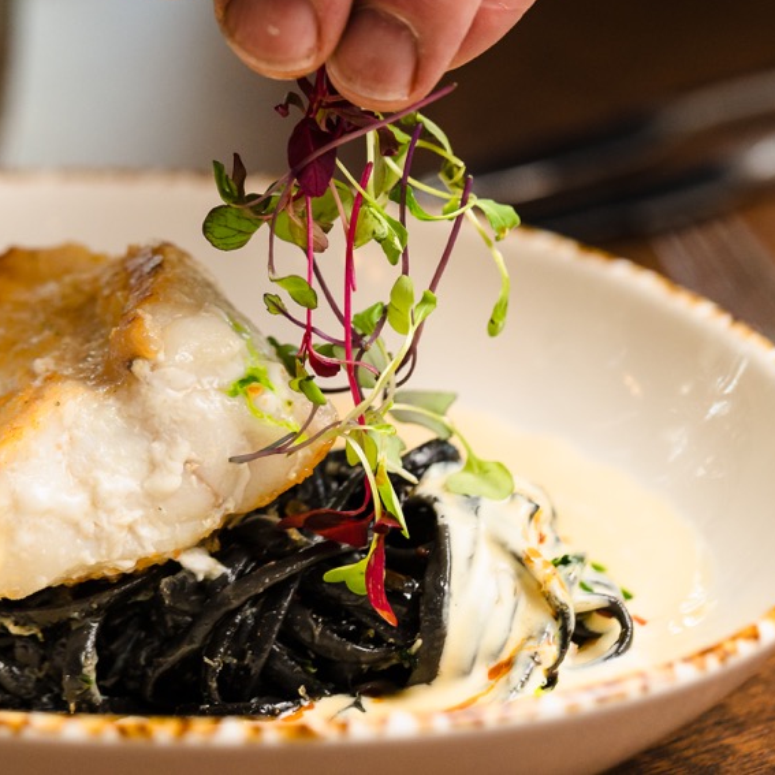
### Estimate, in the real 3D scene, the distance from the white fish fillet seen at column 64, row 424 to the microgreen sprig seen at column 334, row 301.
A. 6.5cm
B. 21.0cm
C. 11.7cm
A. 6.5cm

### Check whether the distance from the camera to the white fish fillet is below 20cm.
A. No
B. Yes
A. No

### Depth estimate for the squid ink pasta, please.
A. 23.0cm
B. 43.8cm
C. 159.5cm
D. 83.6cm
B. 43.8cm

